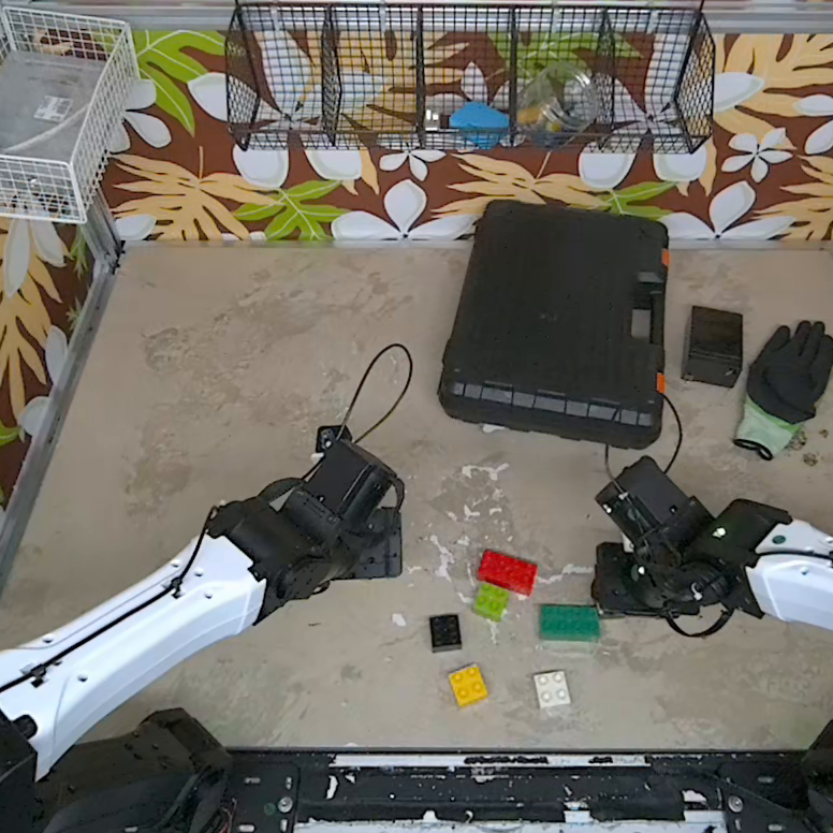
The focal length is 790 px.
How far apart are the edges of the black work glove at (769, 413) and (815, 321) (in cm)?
16.8
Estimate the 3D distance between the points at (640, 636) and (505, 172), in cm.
65.4
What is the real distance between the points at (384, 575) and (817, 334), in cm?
71.8
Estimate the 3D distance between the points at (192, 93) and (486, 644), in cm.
78.7
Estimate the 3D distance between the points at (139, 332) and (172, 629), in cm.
70.2
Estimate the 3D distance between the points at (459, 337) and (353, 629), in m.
0.39
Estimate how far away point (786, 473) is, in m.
0.99
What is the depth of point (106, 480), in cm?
97.8
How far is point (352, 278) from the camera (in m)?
1.19
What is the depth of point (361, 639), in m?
0.86
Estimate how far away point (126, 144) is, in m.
1.13
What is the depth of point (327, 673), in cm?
83.8
